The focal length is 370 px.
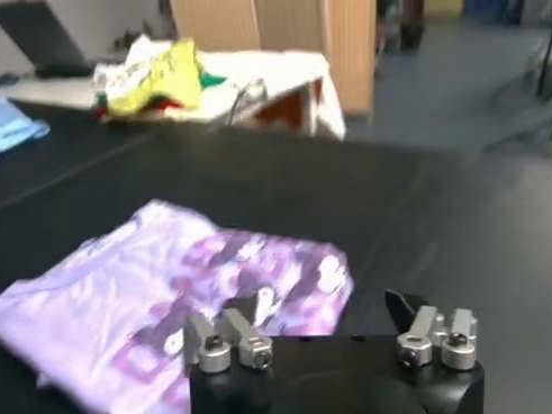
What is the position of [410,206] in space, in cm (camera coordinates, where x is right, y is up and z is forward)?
(15.4, 0.1, 41.1)

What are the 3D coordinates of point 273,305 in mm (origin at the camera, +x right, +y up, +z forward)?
(-1, -73, 275)

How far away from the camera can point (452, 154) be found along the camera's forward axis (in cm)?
48.9

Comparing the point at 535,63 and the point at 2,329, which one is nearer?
the point at 2,329

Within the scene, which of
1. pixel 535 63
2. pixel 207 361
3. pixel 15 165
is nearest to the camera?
pixel 207 361

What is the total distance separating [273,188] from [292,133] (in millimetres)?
185

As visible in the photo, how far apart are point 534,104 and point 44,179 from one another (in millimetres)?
3090

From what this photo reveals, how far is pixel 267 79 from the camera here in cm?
98.8

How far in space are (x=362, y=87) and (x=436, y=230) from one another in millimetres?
2396

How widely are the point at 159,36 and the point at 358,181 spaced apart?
399.9 cm

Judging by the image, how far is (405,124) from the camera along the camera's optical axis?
2.610 m

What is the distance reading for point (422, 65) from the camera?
3.841 meters

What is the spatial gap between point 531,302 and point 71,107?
44.64 inches

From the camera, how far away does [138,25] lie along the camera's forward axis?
4.152 m

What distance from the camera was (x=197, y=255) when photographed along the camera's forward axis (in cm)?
32.4

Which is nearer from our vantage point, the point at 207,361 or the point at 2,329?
the point at 207,361

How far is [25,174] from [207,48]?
200.0cm

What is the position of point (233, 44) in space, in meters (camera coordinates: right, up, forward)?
(-0.268, 1.036, 2.398)

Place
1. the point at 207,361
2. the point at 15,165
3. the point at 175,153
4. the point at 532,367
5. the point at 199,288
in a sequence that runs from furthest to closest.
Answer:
the point at 15,165 > the point at 175,153 > the point at 199,288 > the point at 532,367 > the point at 207,361

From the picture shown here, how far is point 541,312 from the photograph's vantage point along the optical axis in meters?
0.267

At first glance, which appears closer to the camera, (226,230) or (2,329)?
(2,329)

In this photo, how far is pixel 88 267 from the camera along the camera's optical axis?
1.148ft

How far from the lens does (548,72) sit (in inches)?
104.95
